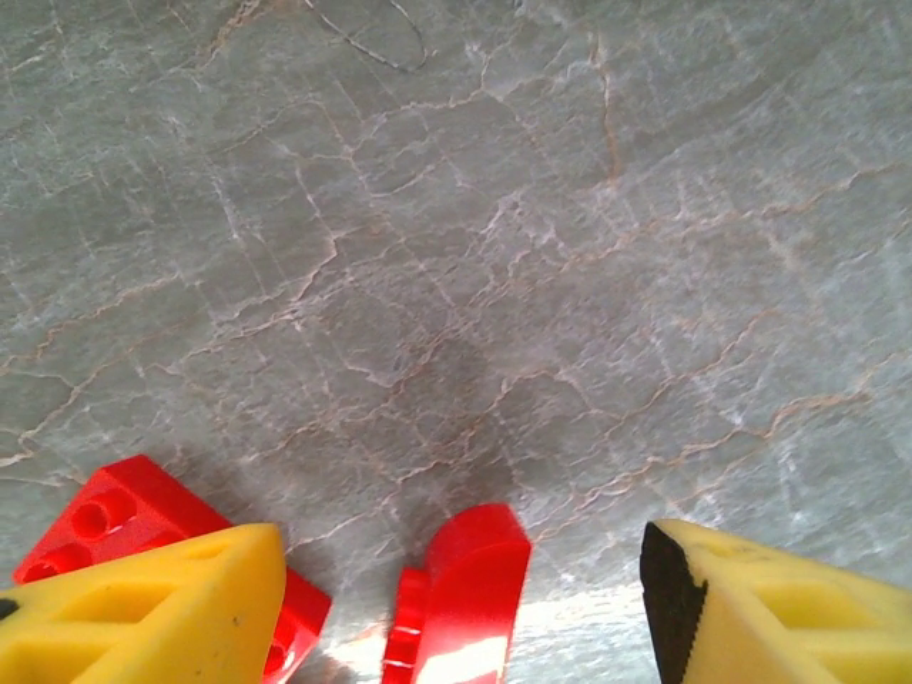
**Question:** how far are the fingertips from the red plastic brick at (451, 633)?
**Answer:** about 1.8in

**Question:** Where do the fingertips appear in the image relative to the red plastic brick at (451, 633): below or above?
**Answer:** above

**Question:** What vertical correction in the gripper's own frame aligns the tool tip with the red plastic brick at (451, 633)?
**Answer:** 1.7in down

